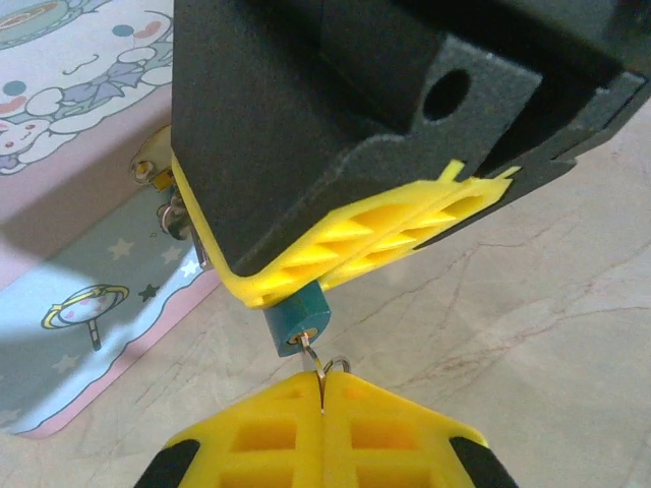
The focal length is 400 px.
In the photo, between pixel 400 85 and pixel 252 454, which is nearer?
pixel 400 85

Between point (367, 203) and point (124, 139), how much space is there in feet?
0.226

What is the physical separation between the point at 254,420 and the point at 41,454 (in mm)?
98

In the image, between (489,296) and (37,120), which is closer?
(37,120)

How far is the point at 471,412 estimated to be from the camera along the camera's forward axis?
0.389 feet

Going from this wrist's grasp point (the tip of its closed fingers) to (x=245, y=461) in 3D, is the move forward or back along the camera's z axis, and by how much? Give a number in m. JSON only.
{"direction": "back", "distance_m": 0.033}

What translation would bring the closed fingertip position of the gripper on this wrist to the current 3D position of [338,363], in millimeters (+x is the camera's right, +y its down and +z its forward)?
(5, 3, 36)

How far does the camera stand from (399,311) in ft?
0.456

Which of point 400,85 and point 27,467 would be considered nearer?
point 400,85

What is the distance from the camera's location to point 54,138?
0.307 ft

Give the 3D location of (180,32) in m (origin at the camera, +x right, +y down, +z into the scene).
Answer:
(-0.022, -0.033, 0.061)

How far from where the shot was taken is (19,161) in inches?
3.52

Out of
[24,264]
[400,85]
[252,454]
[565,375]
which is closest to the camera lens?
[400,85]

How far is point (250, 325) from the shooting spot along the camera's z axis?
0.465 ft

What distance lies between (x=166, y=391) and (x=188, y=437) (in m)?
0.074

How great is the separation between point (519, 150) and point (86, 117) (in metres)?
0.097

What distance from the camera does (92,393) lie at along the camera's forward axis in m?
0.130

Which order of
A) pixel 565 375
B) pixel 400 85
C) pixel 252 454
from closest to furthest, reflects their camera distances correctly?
1. pixel 400 85
2. pixel 252 454
3. pixel 565 375

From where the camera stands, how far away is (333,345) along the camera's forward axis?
0.135 metres

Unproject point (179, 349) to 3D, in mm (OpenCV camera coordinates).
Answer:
(-49, 36, 139)

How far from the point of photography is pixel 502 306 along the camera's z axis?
136 mm

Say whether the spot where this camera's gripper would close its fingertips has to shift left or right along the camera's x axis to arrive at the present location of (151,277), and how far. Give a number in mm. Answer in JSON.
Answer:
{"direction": "left", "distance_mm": 52}

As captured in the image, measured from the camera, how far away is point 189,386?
0.431 feet

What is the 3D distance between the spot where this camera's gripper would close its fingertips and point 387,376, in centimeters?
4.0

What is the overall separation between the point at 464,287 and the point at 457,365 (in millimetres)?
29

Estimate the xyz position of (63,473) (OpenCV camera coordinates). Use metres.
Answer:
(-0.078, 0.070, 0.121)

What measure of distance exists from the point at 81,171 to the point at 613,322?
0.525ft
